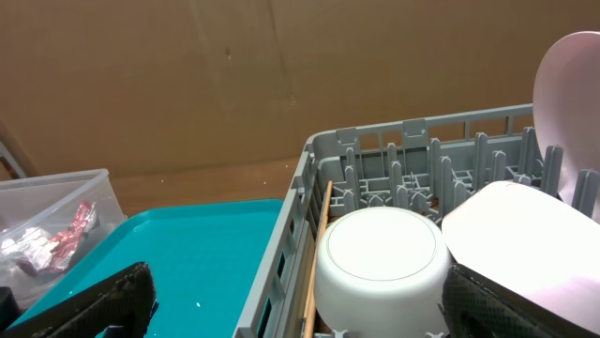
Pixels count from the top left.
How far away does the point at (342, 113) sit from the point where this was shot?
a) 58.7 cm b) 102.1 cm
a
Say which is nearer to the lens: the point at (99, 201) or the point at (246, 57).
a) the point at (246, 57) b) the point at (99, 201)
b
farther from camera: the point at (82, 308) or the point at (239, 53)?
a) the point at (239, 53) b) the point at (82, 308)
a
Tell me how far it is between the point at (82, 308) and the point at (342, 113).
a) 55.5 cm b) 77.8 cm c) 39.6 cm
a
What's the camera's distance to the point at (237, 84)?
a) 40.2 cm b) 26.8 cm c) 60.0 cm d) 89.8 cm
c
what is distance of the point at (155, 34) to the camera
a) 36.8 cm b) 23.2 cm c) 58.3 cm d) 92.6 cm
c
